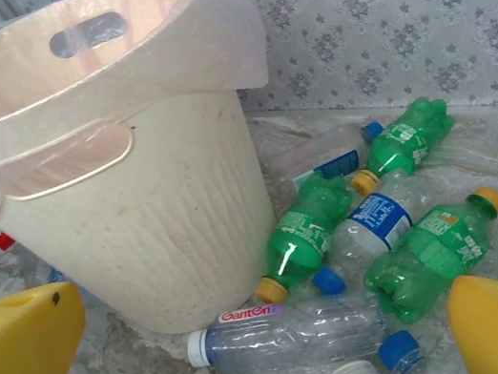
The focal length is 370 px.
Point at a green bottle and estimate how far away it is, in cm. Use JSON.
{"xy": [297, 246], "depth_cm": 37.9}
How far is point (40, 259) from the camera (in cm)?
55.3
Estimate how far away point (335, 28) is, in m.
0.545
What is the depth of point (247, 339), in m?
0.327
